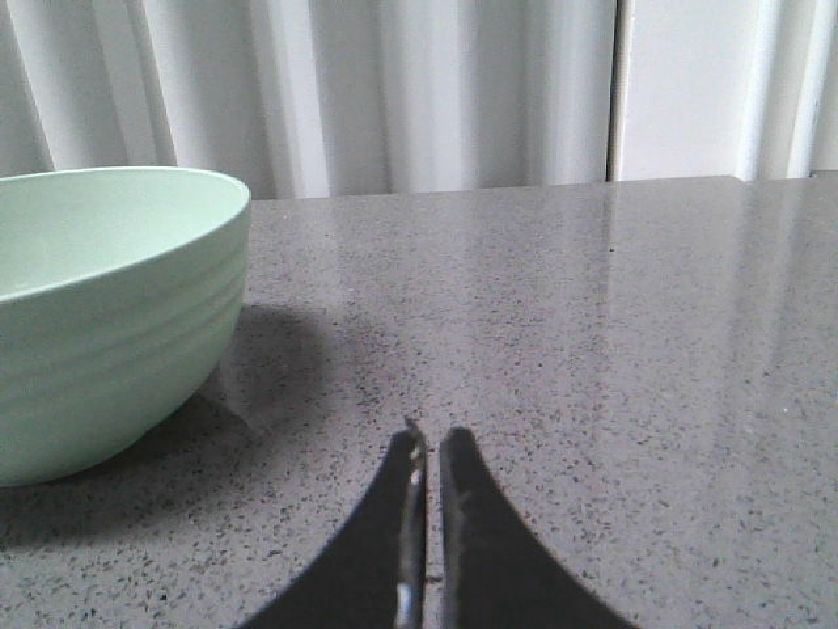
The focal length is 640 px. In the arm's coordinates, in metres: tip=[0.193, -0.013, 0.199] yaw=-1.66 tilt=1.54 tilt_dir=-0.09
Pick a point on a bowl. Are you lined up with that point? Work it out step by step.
Bowl: pixel (121, 361)
Spot straight below the gripper: below the picture
Error right in the picture: about -0.101 m
Error up in the picture: about 0.097 m
Picture right, in the arm's axes = (cos(yaw), sin(yaw)) = (cos(-1.66), sin(-1.66)) = (-0.089, -0.996)
Picture up, in the arm's axes = (-sin(yaw), cos(yaw)) = (0.996, -0.089)
Move = error right * picture right + error up * picture up = -0.101 * (-0.089, -0.996) + 0.097 * (0.996, -0.089) = (0.106, 0.092) m
New position = tip + move = (0.193, -0.013) + (0.106, 0.092) = (0.299, 0.079) m
Length of the move = sqrt(0.106^2 + 0.092^2) = 0.140 m
Lined up (within 0.02 m)? 0.140 >= 0.02, so no
